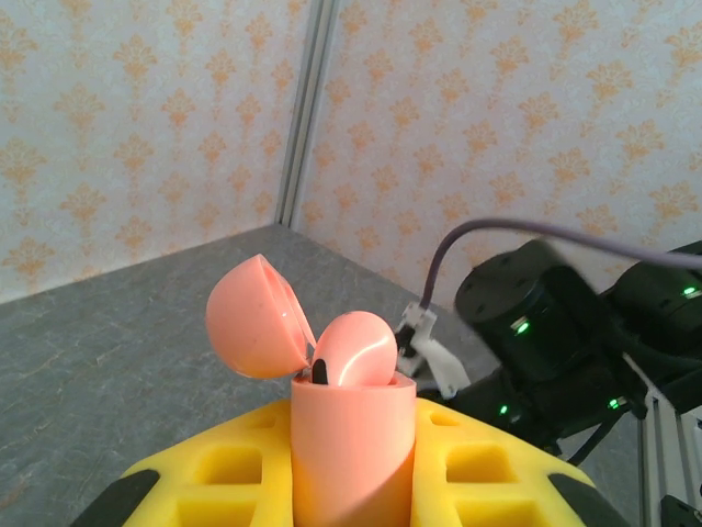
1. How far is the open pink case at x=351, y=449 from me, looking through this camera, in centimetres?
6.3 cm
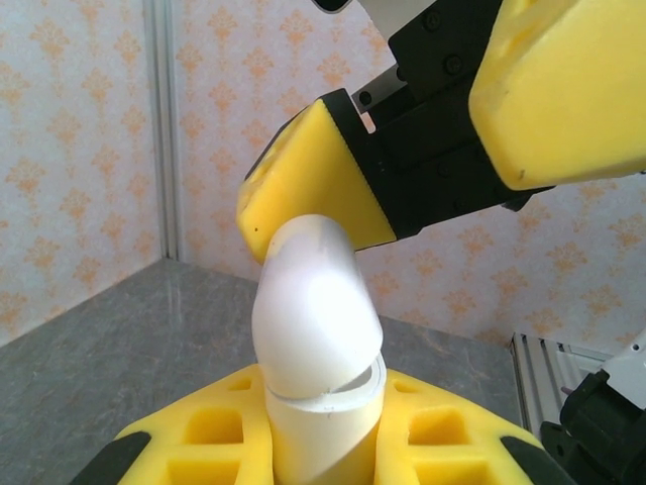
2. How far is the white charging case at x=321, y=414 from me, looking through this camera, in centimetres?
5.9 cm
